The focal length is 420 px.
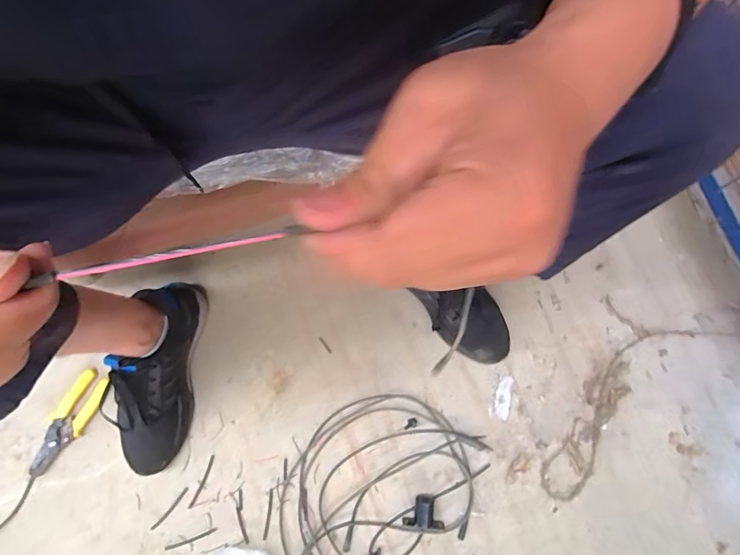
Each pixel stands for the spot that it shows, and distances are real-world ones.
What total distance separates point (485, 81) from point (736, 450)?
82.6 centimetres

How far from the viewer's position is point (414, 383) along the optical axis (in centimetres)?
67.5

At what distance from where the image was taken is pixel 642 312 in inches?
28.11

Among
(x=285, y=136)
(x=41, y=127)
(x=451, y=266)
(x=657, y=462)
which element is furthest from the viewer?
(x=657, y=462)

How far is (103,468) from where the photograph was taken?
0.64m

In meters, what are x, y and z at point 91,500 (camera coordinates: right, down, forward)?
(-0.421, 0.337, 0.627)

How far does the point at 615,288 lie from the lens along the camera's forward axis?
2.387 ft

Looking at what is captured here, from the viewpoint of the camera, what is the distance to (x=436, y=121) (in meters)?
0.13

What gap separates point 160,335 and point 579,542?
26.69 inches

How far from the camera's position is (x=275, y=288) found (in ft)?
2.37

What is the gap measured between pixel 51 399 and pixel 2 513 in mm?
172

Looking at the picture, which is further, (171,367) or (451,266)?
(171,367)

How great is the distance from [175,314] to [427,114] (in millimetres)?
577

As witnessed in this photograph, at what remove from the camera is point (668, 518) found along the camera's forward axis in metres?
0.64

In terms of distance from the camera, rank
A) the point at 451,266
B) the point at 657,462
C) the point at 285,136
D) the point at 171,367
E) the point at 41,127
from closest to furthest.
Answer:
the point at 451,266
the point at 41,127
the point at 285,136
the point at 171,367
the point at 657,462

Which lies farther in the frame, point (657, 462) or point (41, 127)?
point (657, 462)

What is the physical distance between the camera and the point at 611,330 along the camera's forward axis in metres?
0.71

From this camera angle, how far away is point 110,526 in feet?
2.02

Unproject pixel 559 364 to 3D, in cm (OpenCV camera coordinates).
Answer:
(31.0, 14.2, 69.5)

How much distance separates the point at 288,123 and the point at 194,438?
0.51 metres

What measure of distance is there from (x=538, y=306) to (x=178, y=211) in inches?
22.84

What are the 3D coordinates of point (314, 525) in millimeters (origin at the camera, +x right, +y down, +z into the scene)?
(-83, 365, 617)

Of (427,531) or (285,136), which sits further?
(427,531)
